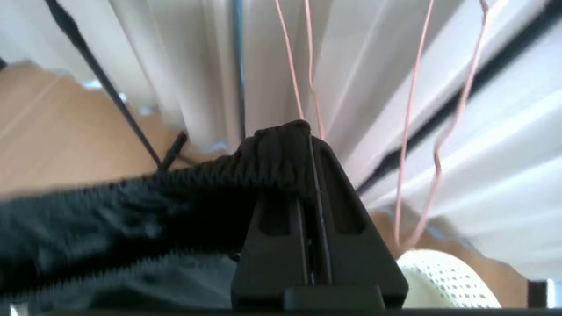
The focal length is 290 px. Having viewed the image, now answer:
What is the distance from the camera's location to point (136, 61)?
1.077 m

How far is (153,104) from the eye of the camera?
1.409 metres

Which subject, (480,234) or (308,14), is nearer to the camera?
(308,14)

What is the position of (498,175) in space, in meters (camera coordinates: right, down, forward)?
(0.591, 0.041, 0.768)

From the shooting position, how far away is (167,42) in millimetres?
821

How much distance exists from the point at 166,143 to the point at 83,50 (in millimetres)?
780

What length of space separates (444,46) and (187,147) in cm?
119.1

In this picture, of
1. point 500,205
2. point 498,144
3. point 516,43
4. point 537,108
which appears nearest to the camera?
point 516,43

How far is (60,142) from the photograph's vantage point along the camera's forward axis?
137.6 cm

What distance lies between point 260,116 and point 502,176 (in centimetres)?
72.9

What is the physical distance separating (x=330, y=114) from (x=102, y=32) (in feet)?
2.722

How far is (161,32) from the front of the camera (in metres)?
0.786

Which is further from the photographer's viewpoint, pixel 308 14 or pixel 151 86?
pixel 151 86

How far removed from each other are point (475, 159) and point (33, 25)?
5.481 feet

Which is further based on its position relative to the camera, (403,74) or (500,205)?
(500,205)

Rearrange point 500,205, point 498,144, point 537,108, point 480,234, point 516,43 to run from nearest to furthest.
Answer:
point 516,43 → point 537,108 → point 498,144 → point 500,205 → point 480,234

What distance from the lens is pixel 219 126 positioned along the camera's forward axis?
4.194 feet

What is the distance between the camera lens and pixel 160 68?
1026mm

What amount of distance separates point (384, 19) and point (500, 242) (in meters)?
1.082

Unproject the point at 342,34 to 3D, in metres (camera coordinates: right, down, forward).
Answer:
(0.135, -0.270, 0.612)

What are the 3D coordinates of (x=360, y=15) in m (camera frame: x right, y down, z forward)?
(0.159, -0.287, 0.562)

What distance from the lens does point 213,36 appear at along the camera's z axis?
78.9cm

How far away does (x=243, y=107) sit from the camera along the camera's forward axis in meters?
0.954
